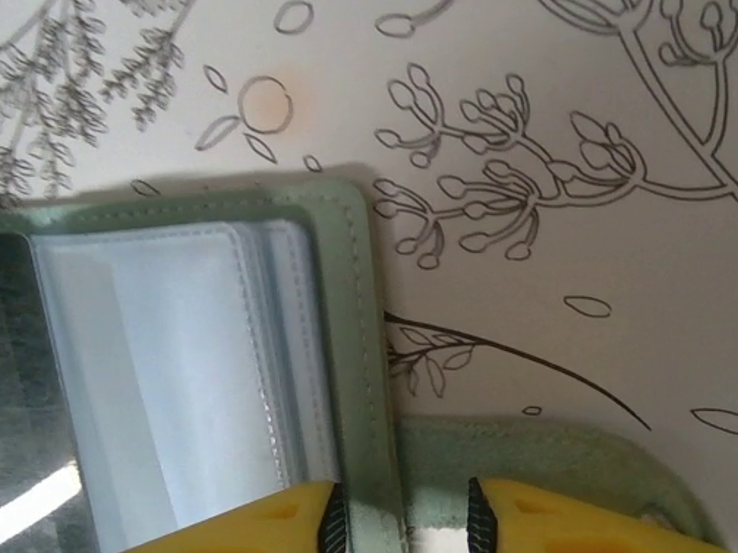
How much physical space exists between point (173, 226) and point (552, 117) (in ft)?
0.21

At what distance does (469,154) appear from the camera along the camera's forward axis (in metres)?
0.08

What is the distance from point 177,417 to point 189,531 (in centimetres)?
3.9

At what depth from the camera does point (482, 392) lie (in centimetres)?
9.3

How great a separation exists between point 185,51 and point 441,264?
0.05m

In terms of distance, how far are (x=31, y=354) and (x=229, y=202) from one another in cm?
5.8

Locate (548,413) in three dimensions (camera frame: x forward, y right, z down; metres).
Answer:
(0.090, 0.029, 0.022)

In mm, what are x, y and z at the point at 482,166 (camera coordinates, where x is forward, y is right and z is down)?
(84, 17, -16)

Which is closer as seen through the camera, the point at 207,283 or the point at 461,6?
the point at 461,6

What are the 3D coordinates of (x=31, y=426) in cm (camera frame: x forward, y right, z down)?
(12.4, -7.2, 3.2)

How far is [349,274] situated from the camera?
0.09m

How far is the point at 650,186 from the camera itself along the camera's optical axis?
7.7 centimetres

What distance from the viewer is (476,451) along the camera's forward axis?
0.315 feet

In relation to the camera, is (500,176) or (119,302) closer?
(500,176)

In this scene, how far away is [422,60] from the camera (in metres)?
0.08

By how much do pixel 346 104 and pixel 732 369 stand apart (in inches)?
2.74

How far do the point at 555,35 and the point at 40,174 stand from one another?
93 millimetres

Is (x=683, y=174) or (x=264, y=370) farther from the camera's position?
(x=264, y=370)

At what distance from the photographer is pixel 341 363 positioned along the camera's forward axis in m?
0.10

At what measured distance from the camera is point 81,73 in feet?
0.33

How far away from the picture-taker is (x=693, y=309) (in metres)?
0.08
